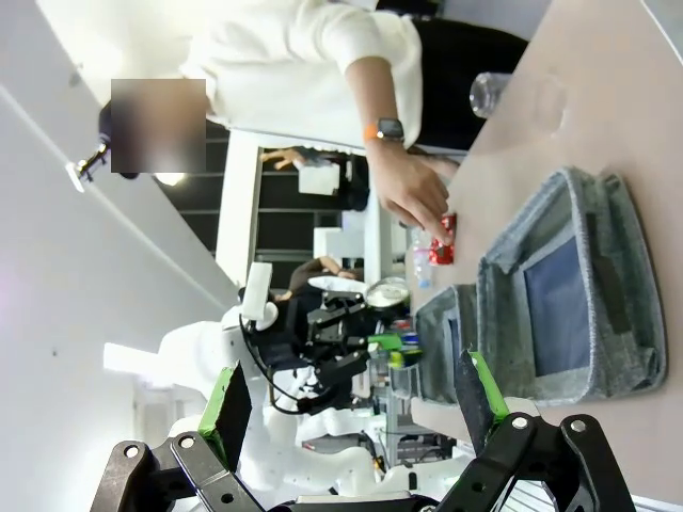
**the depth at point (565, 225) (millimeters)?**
~417mm

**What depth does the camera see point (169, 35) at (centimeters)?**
~238.4cm

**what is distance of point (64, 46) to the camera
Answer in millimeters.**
~1907mm

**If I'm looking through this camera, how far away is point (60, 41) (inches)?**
~70.1in

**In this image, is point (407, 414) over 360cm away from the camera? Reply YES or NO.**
NO

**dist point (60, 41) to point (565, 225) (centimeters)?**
~289.8cm

